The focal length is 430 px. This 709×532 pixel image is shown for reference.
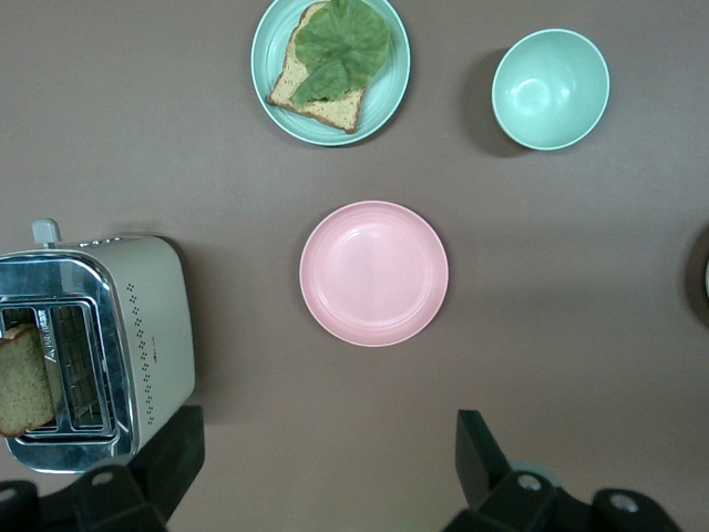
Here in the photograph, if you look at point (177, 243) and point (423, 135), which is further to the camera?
point (177, 243)

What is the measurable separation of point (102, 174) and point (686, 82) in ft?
2.544

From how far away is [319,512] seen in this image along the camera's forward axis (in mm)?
663

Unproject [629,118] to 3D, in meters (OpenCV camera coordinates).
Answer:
(0.350, -0.197, 0.548)

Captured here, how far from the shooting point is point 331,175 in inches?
22.70

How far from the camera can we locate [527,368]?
2.001ft

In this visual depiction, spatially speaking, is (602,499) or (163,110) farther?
(163,110)

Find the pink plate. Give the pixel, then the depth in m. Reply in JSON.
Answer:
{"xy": [373, 274], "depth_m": 0.596}

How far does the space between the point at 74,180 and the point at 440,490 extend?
2.276 ft

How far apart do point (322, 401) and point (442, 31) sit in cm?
52.8

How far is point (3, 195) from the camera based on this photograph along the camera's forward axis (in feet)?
1.959

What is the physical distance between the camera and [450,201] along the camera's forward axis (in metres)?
0.576

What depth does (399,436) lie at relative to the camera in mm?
636

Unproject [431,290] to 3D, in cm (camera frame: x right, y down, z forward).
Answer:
(10.1, 2.8, 59.1)

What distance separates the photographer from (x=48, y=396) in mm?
461

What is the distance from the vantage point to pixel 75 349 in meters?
0.460

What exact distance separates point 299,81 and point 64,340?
1.312 ft

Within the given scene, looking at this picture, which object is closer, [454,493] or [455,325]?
[455,325]
